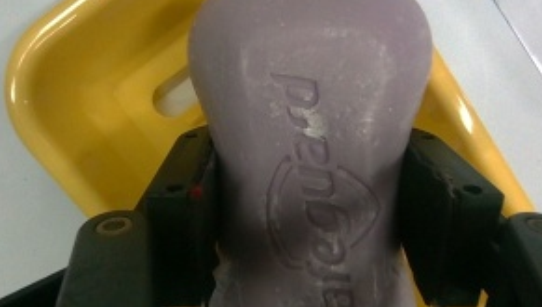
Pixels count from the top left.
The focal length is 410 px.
Q1. Given 3cm, is point (90, 235) nearer the camera than that?
A1. No.

Q2. What's the distance to the dish seen at (69, 69) from the camera position, in cm?
A2. 10.1cm.

Q3. Depth to the purple soap seen at (311, 181), please. Report lengths in cm.
A3. 7.4cm.

Q4. At what distance from the camera does point (300, 216) appear, in cm?
A4. 7.4cm.

Q5. Can you tell how far point (397, 13) is from the camera, in cm?
A5. 7.9cm.

Q6. I'd like the distance from the camera to point (71, 54). Report lengths in cm.
A6. 9.7cm.

Q7. Give an estimate of the distance between point (397, 13) and point (280, 198). Report lengths in cm.
A7. 4.3cm.

